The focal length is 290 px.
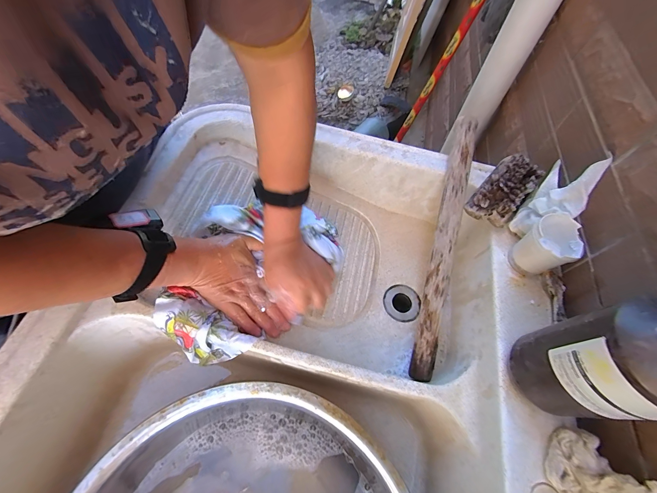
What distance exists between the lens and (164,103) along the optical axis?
0.22 m

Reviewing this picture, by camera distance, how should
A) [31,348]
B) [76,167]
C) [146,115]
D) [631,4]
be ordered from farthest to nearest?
[631,4] > [31,348] > [146,115] > [76,167]

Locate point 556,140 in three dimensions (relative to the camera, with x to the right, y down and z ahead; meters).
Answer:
(0.366, -0.171, 0.473)

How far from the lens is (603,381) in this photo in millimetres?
218

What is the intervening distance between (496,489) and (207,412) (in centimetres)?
37.1

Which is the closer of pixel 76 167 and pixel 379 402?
pixel 76 167

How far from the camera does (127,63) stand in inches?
7.18

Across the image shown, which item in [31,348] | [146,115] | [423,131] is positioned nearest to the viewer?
[146,115]

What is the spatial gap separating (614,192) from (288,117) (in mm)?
380

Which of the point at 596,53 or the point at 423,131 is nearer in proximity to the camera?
the point at 596,53

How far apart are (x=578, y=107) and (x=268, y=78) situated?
0.46m

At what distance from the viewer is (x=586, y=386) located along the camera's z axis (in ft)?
0.77

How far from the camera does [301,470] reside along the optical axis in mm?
401

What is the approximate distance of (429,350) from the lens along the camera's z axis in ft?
1.36

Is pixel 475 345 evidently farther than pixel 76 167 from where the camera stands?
Yes

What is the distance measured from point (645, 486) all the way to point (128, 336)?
550 mm

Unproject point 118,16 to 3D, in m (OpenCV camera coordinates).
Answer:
(-0.118, -0.130, 0.166)

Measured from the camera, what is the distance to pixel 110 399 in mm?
414

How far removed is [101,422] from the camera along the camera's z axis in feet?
1.32

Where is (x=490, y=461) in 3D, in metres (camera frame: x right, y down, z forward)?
(0.174, 0.231, 0.316)

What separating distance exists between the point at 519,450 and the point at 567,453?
0.136 ft

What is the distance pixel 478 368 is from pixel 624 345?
0.19m

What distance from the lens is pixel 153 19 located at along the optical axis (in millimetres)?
173
